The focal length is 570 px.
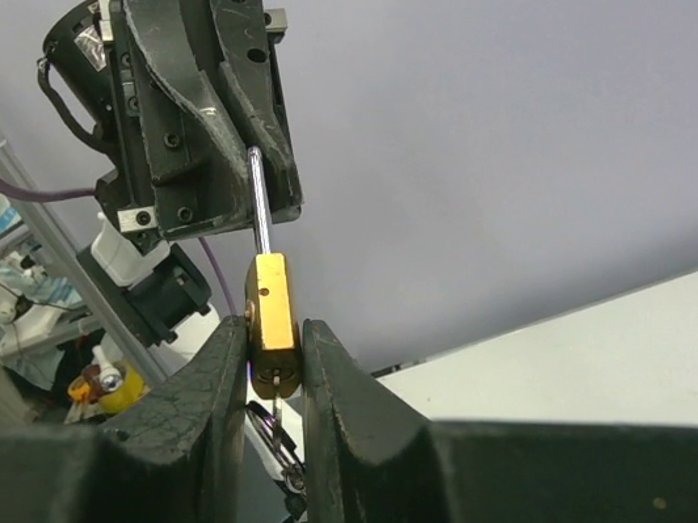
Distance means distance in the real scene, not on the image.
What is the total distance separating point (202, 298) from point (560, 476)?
0.579 meters

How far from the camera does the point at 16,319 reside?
1365 millimetres

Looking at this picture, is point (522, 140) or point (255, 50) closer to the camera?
point (255, 50)

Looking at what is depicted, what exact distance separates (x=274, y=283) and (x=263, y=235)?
24 mm

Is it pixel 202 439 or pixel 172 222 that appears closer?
pixel 202 439

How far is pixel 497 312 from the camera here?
89.6 centimetres

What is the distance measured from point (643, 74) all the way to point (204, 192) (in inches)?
27.16

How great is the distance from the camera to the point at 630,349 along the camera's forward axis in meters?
0.766

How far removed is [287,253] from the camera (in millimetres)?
810

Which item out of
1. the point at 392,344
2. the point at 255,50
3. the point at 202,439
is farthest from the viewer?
the point at 392,344

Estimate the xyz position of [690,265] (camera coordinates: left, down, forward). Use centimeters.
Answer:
(-49.5, 0.5, 88.5)

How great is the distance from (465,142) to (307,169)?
205mm

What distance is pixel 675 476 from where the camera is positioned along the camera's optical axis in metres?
0.034

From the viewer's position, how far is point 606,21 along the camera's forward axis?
69.2 centimetres

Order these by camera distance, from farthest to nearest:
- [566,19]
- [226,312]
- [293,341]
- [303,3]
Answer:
[226,312] → [566,19] → [303,3] → [293,341]

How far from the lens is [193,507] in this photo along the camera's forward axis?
0.168 feet

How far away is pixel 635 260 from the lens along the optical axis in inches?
34.26

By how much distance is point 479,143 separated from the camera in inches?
29.68

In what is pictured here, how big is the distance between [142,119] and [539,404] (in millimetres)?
661

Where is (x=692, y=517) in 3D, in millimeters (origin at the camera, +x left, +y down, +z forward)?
(-18, 14, 33)

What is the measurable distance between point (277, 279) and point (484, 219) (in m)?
0.708

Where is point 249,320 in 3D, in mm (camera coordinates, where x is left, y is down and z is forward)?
(24, 14, 138)

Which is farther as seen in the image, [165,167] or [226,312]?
[226,312]
